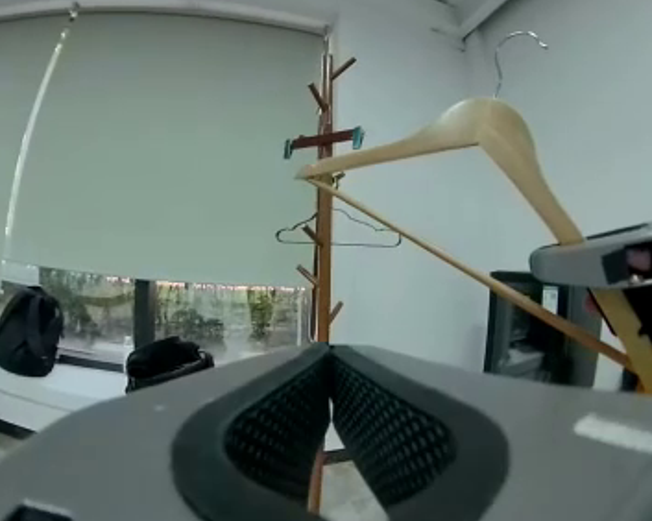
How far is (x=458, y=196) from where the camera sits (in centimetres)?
153.1

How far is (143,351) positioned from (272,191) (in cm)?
97.8

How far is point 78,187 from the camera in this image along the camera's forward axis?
1.119 meters

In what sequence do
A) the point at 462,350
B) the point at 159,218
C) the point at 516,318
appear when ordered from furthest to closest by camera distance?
the point at 462,350 → the point at 159,218 → the point at 516,318

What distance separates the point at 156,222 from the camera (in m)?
1.256

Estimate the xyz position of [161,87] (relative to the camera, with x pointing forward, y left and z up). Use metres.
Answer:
(1.203, 0.917, 0.919)

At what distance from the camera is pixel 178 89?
1233mm

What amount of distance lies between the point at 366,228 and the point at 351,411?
129.6cm

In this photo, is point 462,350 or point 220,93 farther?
point 462,350

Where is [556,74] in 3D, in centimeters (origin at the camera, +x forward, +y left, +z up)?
(104.3, -128.0, 94.4)

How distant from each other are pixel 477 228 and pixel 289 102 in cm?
135.6

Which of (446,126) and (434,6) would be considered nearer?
(446,126)

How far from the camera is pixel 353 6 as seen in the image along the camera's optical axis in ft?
4.272

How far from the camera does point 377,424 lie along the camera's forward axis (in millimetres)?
83

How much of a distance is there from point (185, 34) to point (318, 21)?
849mm

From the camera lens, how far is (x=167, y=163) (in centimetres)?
125.1

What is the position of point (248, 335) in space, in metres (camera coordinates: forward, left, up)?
(1.603, 0.446, -0.444)

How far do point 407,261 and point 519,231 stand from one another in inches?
27.16

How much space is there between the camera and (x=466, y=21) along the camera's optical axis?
4.395 ft

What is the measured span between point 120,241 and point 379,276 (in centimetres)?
130.8

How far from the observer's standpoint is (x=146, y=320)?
1335 mm

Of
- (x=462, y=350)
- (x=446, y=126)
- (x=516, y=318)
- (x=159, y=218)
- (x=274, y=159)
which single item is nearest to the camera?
(x=446, y=126)
